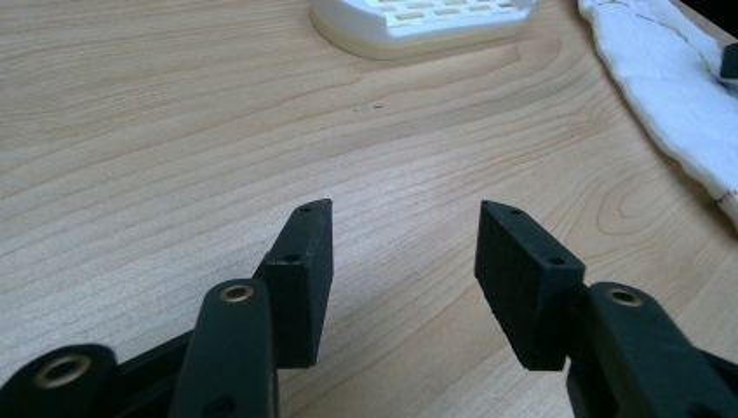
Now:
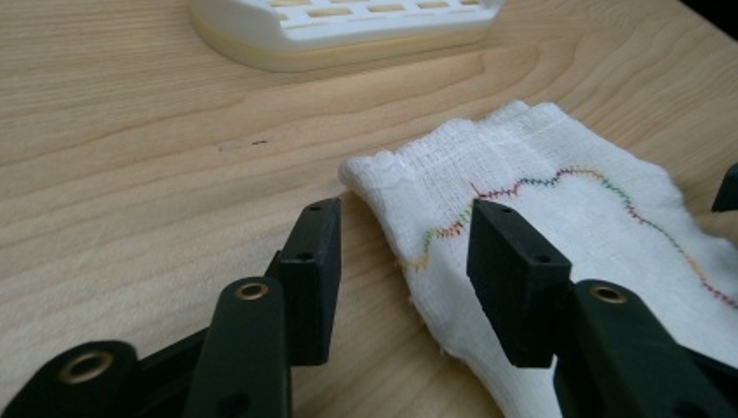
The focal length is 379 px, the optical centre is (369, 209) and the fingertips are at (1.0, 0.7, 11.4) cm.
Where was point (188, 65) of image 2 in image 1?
[319, 55]
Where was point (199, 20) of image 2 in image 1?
[324, 23]
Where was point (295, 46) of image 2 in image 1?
[393, 40]
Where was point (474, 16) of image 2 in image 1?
[511, 16]
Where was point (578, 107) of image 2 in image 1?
[593, 85]
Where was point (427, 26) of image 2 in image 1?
[479, 25]
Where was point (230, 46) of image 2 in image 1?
[346, 41]
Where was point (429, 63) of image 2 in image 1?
[478, 53]
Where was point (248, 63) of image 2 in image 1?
[358, 54]
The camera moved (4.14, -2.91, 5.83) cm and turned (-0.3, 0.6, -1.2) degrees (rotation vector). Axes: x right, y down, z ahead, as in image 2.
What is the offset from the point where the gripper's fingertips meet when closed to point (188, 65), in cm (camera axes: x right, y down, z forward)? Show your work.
In image 1: (319, 55)
Lens distortion: small
Corrected for the turn = (319, 55) rotated by (0.3, -0.6, 1.2) degrees = (318, 51)
Disparity in x = 318 - 188 = 130 px
Pixels from centre = 318 - 369 = -51 px
Depth = (focal length * move right - pixels from centre * move ahead) / disparity = (379 * 4.14 - (-51) * 5.83) / 130 = (1569.06 - (-297.33)) / 130 = 1866.39 / 130 = 14.4 cm
Right of the camera = (x - centre x) * depth / focal length = (188 - 369) * 14.4 / 379 = -6.9 cm
Down from the camera = (y - centre y) * depth / focal length = (65 - 209) * 14.4 / 379 = -5.5 cm
Offset = (right, down, depth) - fingertips = (-6.9, -5.5, 14.4) - (1.0, 0.7, 11.4) = (-7.9, -6.2, 3.0) cm
If I closed now, would that point be between the fingertips? no
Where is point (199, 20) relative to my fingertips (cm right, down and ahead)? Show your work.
In image 1: (324, 23)
Lens distortion: small
Corrected for the turn = (324, 23) rotated by (0.3, -0.6, 1.2) degrees = (324, 19)
Disparity in x = 324 - 199 = 125 px
Pixels from centre = 324 - 369 = -45 px
Depth = (focal length * move right - pixels from centre * move ahead) / disparity = (379 * 4.14 - (-45) * 5.83) / 125 = (1569.06 - (-262.35)) / 125 = 1831.41 / 125 = 14.7 cm
Right of the camera = (x - centre x) * depth / focal length = (199 - 369) * 14.7 / 379 = -6.6 cm
Down from the camera = (y - centre y) * depth / focal length = (20 - 209) * 14.7 / 379 = -7.3 cm
Offset = (right, down, depth) - fingertips = (-6.6, -7.3, 14.7) - (1.0, 0.7, 11.4) = (-7.6, -8.0, 3.3) cm
If I closed now, would that point be between the fingertips? no
